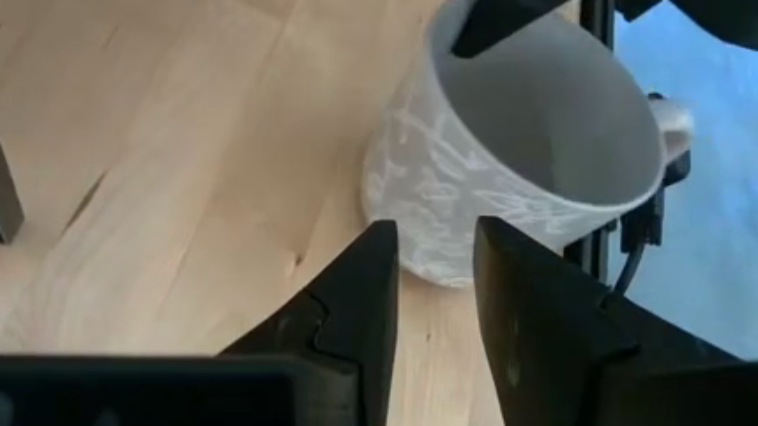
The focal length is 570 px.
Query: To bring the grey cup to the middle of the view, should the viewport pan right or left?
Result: right
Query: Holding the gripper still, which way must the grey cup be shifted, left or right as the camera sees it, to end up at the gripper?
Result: left
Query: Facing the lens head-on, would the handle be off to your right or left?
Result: left
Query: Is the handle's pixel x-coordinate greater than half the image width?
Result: yes
